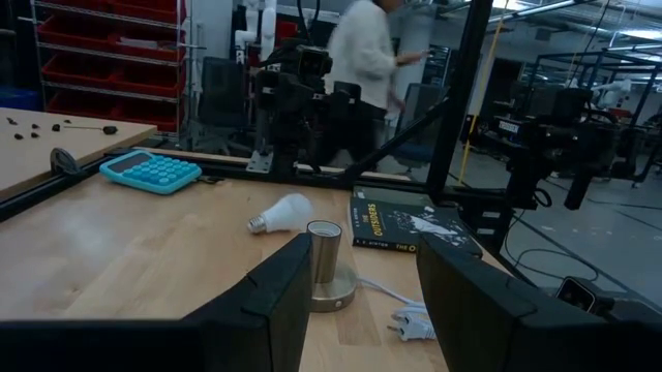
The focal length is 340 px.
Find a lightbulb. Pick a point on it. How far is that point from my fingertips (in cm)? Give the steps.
Where the fingertips would meet: at (364, 245), depth ≈ 11.0 cm
Lightbulb: at (288, 216), depth ≈ 51.1 cm
Forward = object depth - fingertip depth = 51.1 - 11.0 = 40.1 cm
Right of the fingertips ≈ -7.9 cm
Down from the fingertips ≈ 2.5 cm
Straight-line distance = √(forward² + right² + down²) = √(40.1² + (-7.9)² + 2.5²) = 40.9 cm
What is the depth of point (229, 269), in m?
0.407
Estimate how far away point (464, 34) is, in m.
0.699
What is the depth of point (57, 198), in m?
0.510
